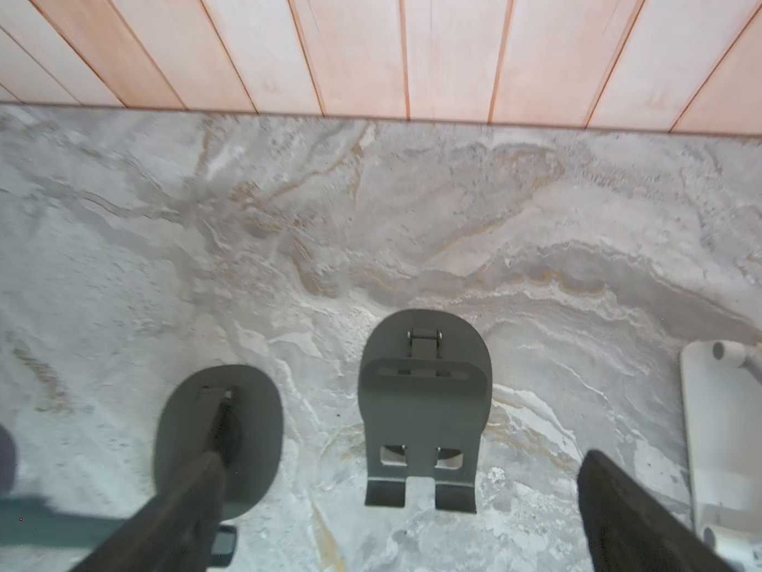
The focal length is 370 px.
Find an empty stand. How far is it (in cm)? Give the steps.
Position in the image: (423, 396)
Edges: (358, 404), (488, 414)
Apparent size = √((488 − 358)² + (414 − 404)²) = 130 px
Actual size ≈ 6.2 cm
Depth = focal length × actual size / apparent size = 370 × 6.2 / 130 = 17.6 cm
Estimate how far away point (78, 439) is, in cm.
23.7
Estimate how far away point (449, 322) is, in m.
0.240
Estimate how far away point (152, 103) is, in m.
0.351
